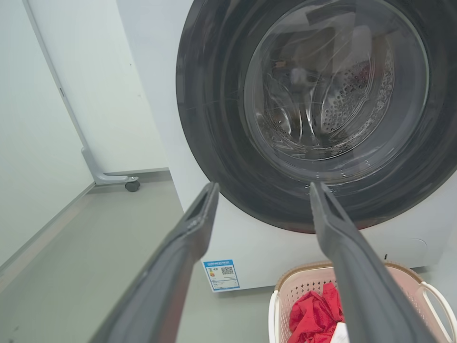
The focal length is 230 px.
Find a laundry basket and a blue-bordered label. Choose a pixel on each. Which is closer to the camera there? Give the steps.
Laundry basket: at (305, 279), depth: about 50.7 cm
Blue-bordered label: at (221, 272), depth: about 57.7 cm
Depths: 50.7 < 57.7
Answer: laundry basket
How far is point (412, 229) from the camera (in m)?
0.534
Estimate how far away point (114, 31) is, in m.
0.872
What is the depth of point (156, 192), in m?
1.160
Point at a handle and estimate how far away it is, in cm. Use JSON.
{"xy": [426, 286], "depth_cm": 43.0}
